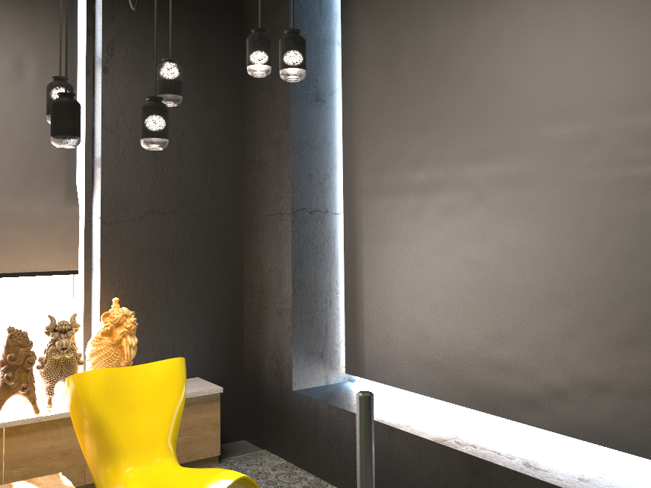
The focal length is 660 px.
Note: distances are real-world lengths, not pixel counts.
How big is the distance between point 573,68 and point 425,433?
2042 millimetres

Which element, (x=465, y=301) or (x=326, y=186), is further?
(x=326, y=186)

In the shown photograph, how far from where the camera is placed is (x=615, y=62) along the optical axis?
3064 mm

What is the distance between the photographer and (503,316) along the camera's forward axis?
143 inches

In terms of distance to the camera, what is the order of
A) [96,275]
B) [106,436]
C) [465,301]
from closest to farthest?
1. [106,436]
2. [465,301]
3. [96,275]

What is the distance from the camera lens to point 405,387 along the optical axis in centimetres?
430

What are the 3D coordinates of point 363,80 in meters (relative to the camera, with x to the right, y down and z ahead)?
(0.27, -1.14, 4.55)

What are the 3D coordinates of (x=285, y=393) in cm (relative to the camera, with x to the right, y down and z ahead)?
(-28, 103, 466)

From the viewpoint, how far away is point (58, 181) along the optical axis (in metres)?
4.50

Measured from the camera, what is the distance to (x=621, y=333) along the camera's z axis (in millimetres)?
3105

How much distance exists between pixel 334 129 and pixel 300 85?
16.2 inches

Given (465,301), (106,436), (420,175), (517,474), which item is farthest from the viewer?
(420,175)

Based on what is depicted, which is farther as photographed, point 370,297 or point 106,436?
point 370,297

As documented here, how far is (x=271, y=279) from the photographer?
188 inches

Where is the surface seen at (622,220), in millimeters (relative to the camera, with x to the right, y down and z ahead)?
(1363, -112, 3074)

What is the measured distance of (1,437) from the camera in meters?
3.77

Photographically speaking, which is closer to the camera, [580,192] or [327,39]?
[580,192]

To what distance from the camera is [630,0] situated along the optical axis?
299cm

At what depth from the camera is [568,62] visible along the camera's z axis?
128 inches

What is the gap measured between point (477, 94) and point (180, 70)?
1.68 metres

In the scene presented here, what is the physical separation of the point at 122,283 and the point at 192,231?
64 cm

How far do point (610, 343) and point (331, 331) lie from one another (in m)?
2.07

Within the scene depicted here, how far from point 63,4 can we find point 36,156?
1100 mm
